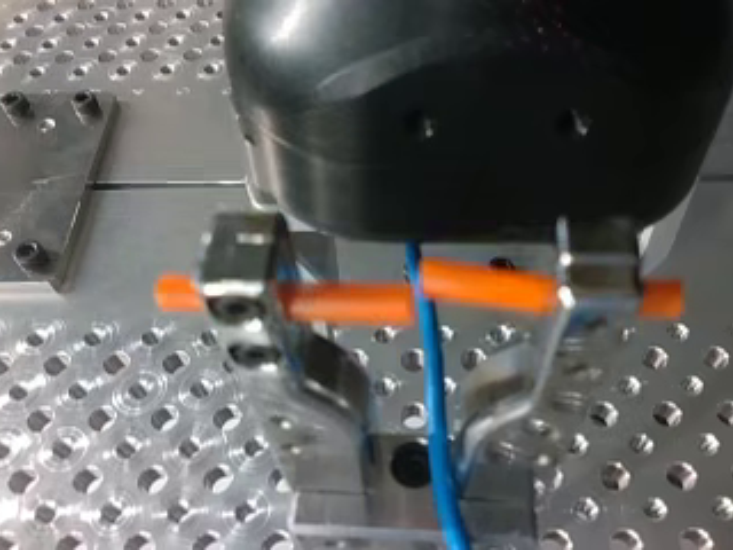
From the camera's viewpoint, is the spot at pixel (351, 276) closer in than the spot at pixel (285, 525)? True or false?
false

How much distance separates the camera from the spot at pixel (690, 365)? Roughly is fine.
225 mm

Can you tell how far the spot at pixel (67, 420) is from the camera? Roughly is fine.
230 mm

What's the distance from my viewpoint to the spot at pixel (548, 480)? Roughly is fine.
206 mm

